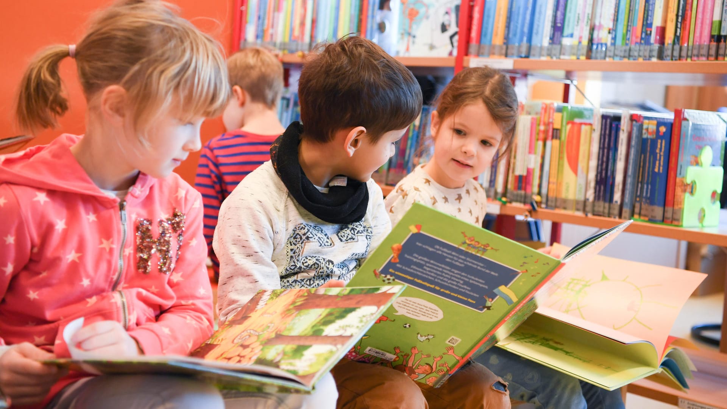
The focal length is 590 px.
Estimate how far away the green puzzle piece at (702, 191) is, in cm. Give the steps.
Endpoints: (705, 145), (700, 227)
Real span ~ 22.6 cm
Span in the image = sqrt((705 - 700)**2 + (227 - 145)**2) = 82 px
Depth = focal length * real span / span in the image = 590 * 22.6 / 82 = 162.6 cm
